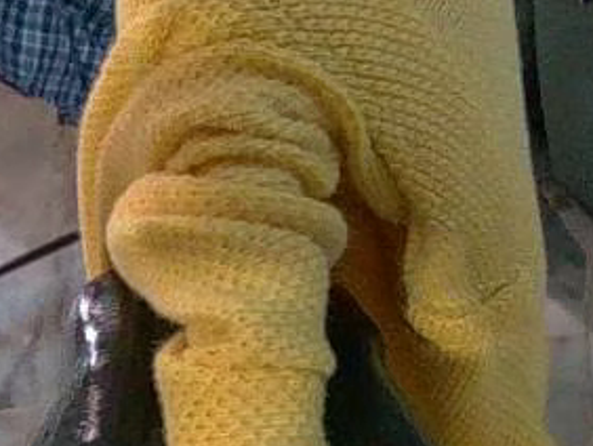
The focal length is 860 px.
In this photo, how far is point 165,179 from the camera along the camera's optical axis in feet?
0.228

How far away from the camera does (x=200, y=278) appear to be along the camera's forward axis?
0.065 meters

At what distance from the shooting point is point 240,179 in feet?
0.229

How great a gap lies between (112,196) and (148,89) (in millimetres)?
11

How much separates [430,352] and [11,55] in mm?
697

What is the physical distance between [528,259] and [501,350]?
0.010 meters

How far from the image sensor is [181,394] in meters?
0.062

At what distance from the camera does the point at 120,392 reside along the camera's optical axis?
0.064m

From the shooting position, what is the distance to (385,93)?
81 millimetres

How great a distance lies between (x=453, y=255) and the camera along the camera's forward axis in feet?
0.286

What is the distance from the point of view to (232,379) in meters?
0.062

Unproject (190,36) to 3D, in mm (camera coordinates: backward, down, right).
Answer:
(-78, -17, -10)

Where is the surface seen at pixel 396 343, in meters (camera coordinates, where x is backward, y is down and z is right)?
(-0.096, 0.013, 0.011)

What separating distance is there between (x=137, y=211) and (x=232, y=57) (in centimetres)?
1.7

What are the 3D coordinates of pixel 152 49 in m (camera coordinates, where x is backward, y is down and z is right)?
(-0.078, -0.016, -0.014)

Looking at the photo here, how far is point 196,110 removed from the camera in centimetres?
7.2
